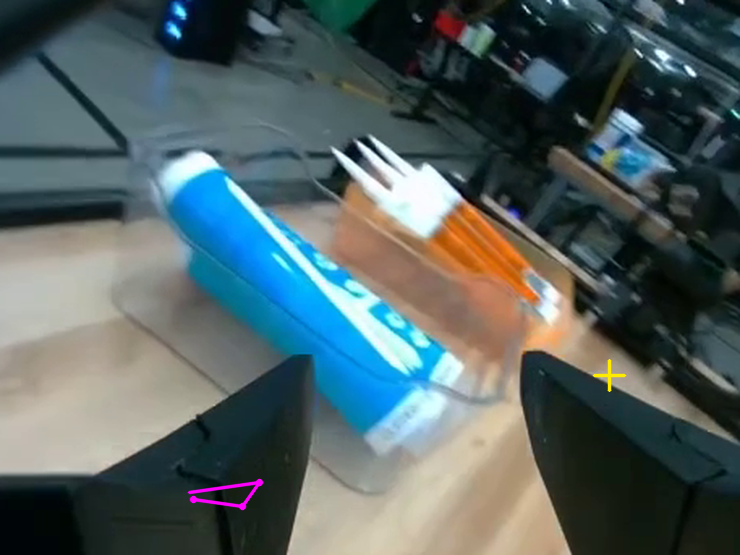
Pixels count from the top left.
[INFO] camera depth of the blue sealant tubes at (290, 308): 1 ft
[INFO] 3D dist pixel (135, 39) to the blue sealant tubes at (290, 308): 11 ft
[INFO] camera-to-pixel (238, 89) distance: 10 ft
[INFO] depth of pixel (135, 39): 10 ft
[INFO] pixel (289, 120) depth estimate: 10 ft
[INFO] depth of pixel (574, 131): 12 ft
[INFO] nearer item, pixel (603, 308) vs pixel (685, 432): pixel (685, 432)
